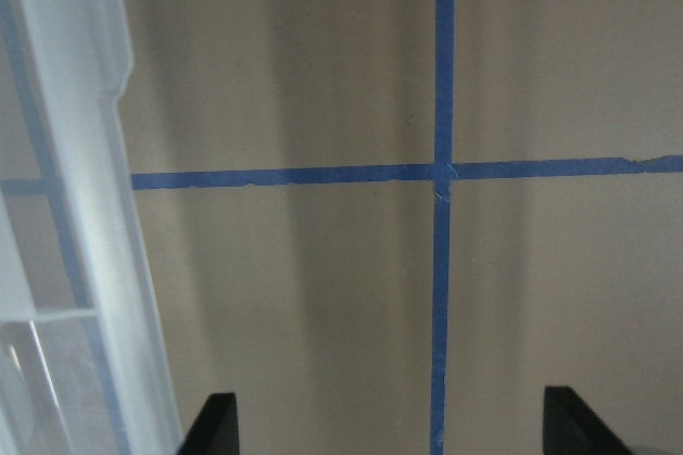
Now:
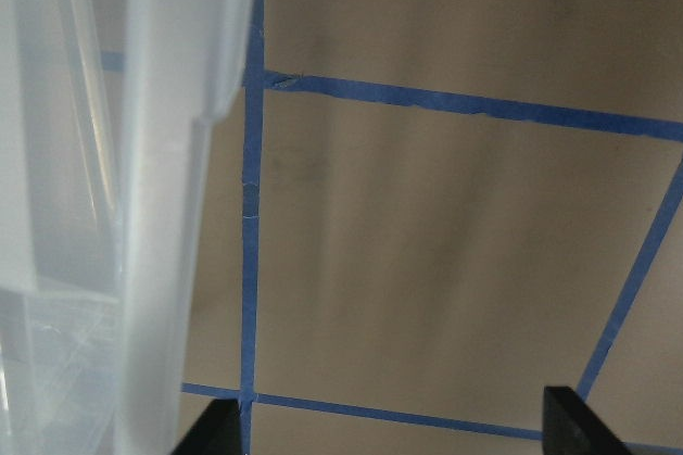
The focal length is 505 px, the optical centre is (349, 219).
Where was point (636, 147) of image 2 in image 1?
[390, 190]
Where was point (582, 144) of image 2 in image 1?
[343, 196]
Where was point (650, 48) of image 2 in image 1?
[368, 107]
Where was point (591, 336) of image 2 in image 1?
[422, 368]
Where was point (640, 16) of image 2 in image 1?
[348, 84]
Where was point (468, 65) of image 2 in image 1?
[224, 147]
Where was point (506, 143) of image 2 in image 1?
[279, 206]
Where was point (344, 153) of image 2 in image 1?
[147, 236]
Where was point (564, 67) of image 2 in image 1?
[302, 135]
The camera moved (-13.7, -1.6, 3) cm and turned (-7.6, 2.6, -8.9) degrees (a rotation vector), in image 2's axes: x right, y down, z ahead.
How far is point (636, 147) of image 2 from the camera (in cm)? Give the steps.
In image 1: (390, 190)
Lens distortion: small
Corrected for the turn = (390, 190) rotated by (7.6, -2.6, 8.9) degrees = (377, 127)
Shift in x = 377 − 636 = -259 px
Pixels from centre = 377 − 349 = 28 px
Depth = (focal length × move right − pixels from centre × move ahead) ÷ shift = (505 × (-13.7) − 28 × 3) ÷ (-259) = (-6918.5 − 84) ÷ (-259) = -7002.5 ÷ (-259) = 27.0 cm
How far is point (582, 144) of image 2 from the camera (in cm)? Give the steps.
In image 1: (343, 196)
Lens distortion: small
Corrected for the turn = (343, 196) rotated by (7.6, -2.6, 8.9) degrees = (329, 126)
Shift in x = 329 − 582 = -253 px
Pixels from centre = 329 − 349 = -20 px
Depth = (focal length × move right − pixels from centre × move ahead) ÷ shift = (505 × (-13.7) − (-20) × 3) ÷ (-253) = (-6918.5 − (-60)) ÷ (-253) = -6858.5 ÷ (-253) = 27.1 cm
